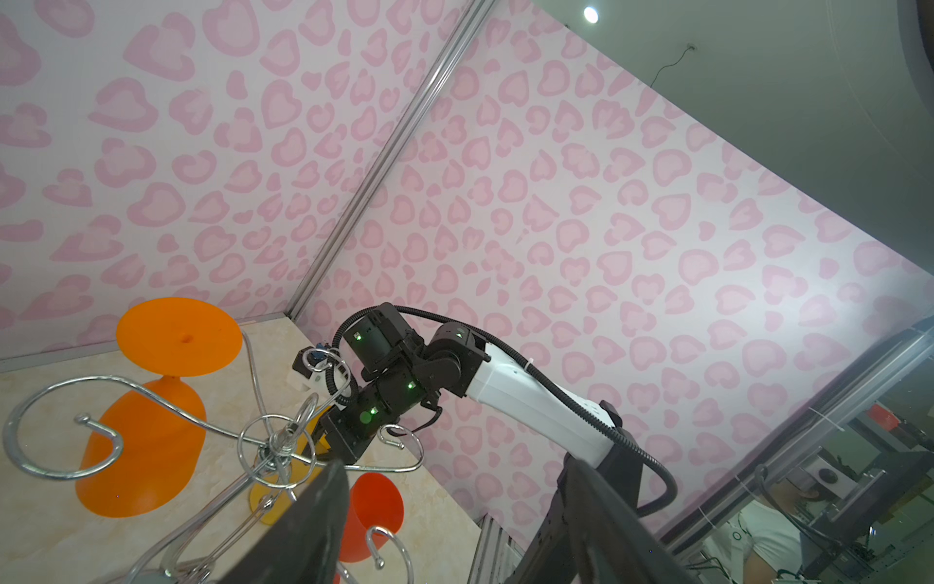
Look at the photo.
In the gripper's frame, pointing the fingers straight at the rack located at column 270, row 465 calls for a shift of 12.9 cm left and 11.9 cm down.
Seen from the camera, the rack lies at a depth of 23.3 cm.
